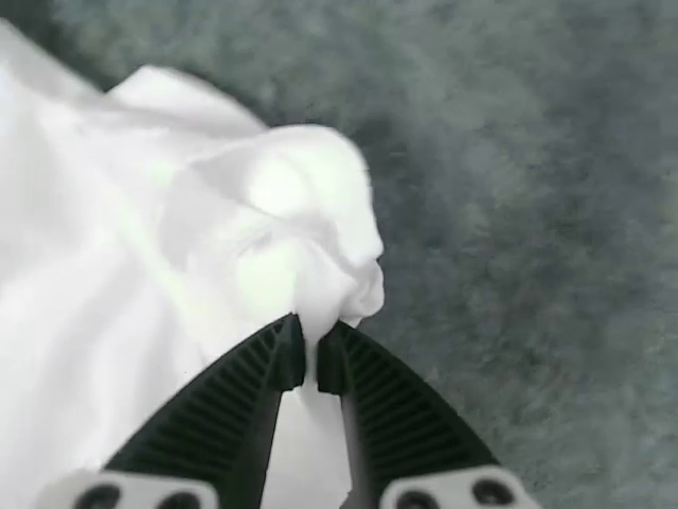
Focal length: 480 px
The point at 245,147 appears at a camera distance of 13.3cm.
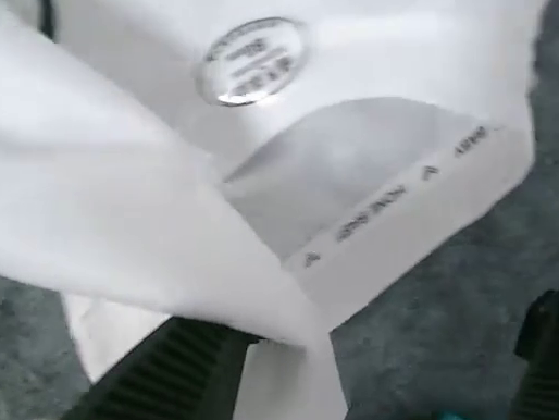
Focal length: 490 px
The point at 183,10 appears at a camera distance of 14.2cm.
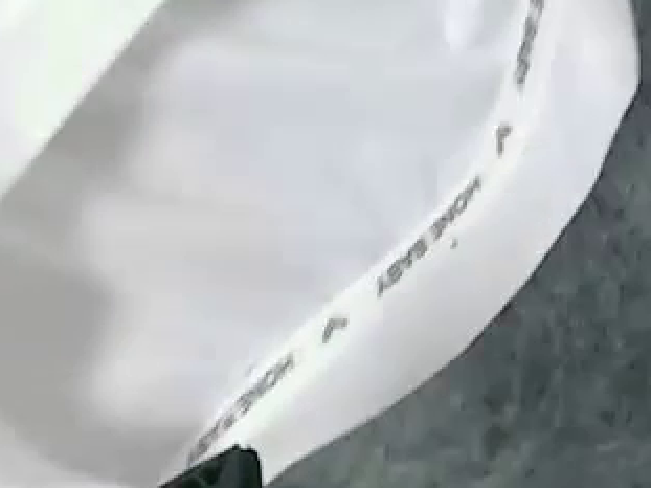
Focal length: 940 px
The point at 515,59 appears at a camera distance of 17.9cm.
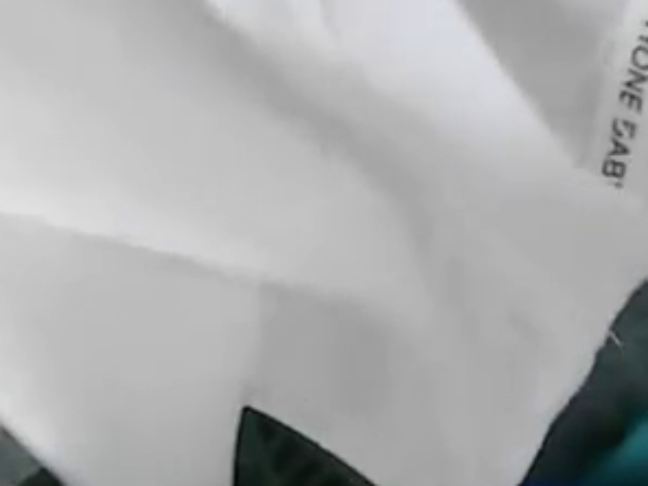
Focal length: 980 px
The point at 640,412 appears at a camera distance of 20.1cm.
